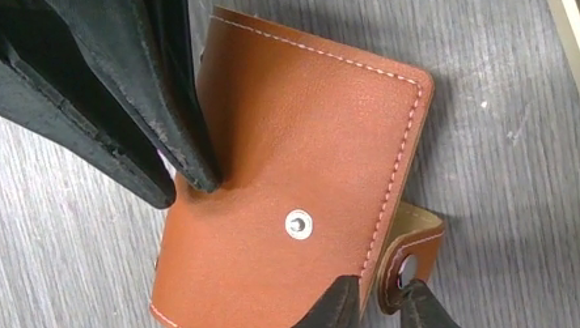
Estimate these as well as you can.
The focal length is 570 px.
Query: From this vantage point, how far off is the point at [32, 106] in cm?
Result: 13.4
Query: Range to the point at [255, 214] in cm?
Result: 17.4
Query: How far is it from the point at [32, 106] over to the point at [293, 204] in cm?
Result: 6.9
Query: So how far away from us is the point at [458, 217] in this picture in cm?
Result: 17.1
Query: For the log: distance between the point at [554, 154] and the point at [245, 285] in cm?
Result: 10.2
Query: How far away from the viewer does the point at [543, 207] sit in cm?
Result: 16.0
